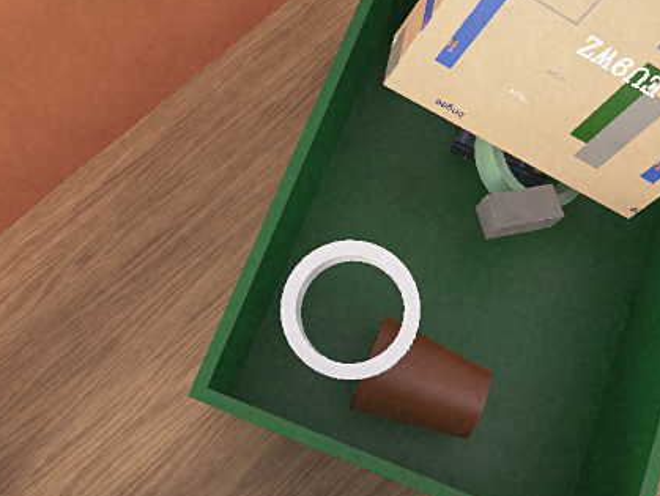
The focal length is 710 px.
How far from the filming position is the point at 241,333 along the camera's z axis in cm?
51.9

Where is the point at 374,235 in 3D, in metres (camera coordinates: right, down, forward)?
(0.038, -0.011, 0.618)

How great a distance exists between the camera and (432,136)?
645 mm

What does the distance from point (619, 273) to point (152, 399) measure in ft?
1.334

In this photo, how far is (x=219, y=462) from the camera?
22.32 inches

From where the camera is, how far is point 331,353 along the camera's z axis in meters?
0.589

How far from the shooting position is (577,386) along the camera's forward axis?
58.4cm

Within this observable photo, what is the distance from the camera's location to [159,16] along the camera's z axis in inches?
30.63

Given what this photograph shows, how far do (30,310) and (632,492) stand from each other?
48.3 centimetres

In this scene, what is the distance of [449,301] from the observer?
0.602 metres

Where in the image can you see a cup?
(424, 386)

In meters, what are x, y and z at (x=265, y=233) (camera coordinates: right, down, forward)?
(-0.045, -0.010, 0.495)

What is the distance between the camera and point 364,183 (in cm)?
63.2
